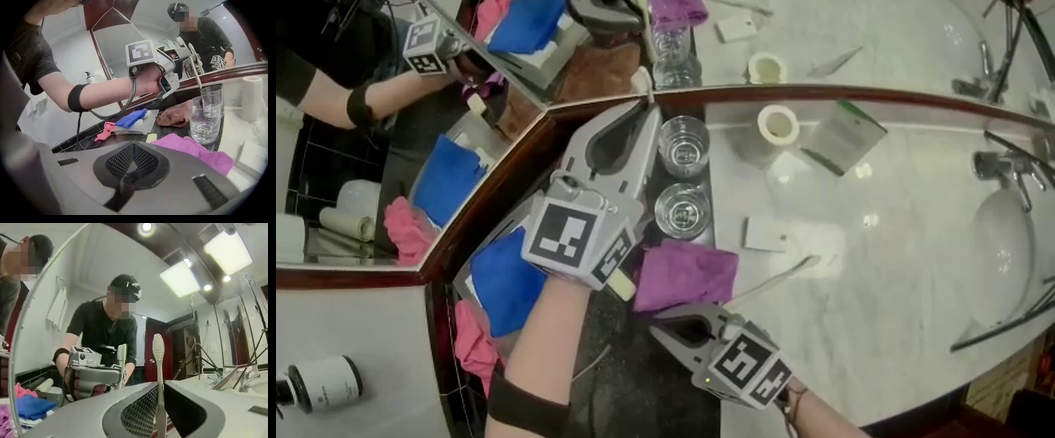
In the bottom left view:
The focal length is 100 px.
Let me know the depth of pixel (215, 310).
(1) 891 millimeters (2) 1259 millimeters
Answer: 2
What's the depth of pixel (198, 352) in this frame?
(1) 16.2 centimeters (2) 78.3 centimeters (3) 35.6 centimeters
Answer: 2
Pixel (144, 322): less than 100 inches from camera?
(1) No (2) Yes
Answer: 2
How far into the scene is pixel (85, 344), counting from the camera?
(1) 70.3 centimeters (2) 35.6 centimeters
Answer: 1
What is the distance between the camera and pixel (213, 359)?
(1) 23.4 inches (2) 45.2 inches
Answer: 2
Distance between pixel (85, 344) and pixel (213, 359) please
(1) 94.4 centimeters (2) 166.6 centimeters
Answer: 2
